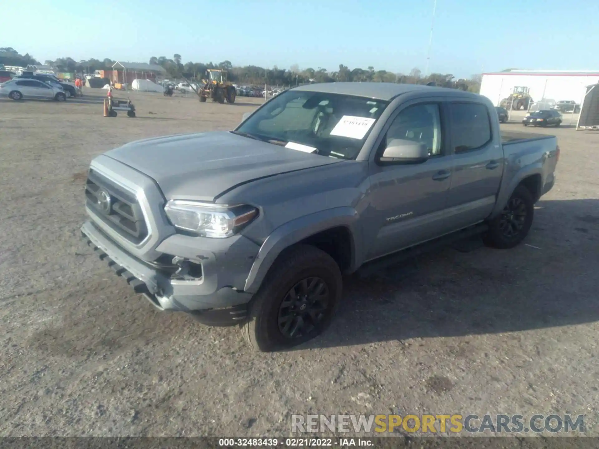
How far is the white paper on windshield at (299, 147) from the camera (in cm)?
379.5
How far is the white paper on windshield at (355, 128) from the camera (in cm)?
378.5
